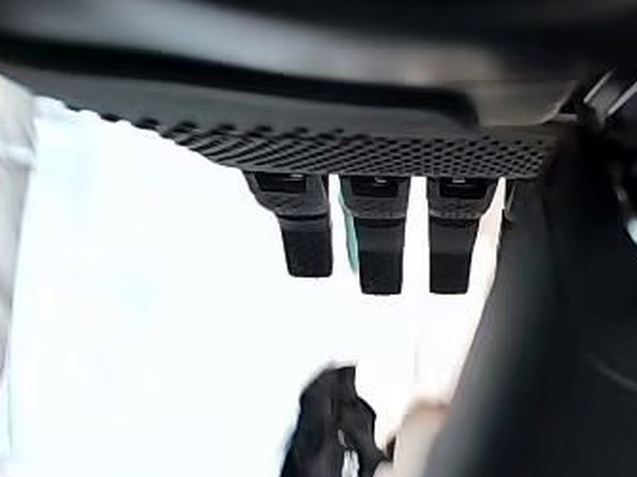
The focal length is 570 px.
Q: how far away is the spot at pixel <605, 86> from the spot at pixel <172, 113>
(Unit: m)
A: ~0.047 m
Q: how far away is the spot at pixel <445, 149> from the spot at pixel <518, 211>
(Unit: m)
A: ~0.017 m
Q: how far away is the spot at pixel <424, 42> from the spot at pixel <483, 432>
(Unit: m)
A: ~0.039 m
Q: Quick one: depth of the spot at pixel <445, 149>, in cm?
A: ~7.5 cm
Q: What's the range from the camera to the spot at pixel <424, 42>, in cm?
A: ~5.2 cm
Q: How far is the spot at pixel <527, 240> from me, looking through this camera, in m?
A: ~0.059 m
